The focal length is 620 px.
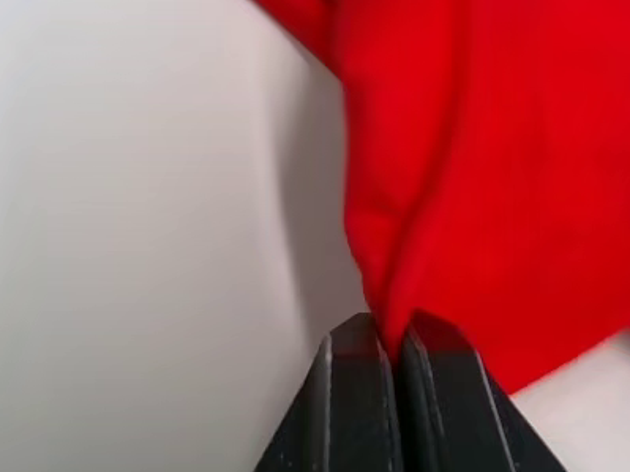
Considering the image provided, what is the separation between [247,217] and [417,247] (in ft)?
0.13

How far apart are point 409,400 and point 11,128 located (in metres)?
0.12

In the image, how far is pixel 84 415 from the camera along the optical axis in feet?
0.35

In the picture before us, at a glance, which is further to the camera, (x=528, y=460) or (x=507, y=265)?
(x=507, y=265)

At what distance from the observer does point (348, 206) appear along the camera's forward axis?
11.8cm

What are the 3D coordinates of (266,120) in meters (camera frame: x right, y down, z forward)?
(-0.011, -0.026, 0.145)

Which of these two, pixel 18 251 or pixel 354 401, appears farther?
pixel 18 251

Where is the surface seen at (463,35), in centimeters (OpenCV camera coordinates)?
(3.3, -4.4, 13.6)

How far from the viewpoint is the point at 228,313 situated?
11.8 centimetres

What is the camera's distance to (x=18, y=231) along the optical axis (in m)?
0.13

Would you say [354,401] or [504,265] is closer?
[354,401]

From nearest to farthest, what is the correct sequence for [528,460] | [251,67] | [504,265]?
[528,460] < [504,265] < [251,67]

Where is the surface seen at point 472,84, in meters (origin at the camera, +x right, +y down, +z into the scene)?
(0.034, -0.032, 0.131)

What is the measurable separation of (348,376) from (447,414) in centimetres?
1.2

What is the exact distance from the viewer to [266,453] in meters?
0.07

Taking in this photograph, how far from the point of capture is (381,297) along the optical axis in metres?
0.10

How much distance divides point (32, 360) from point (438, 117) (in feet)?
0.29

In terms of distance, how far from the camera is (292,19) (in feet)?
0.53

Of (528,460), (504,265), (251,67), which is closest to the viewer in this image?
(528,460)

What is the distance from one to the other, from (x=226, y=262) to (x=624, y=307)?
0.08 m

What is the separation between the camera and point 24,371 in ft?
0.37

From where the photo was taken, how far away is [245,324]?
11.6 centimetres
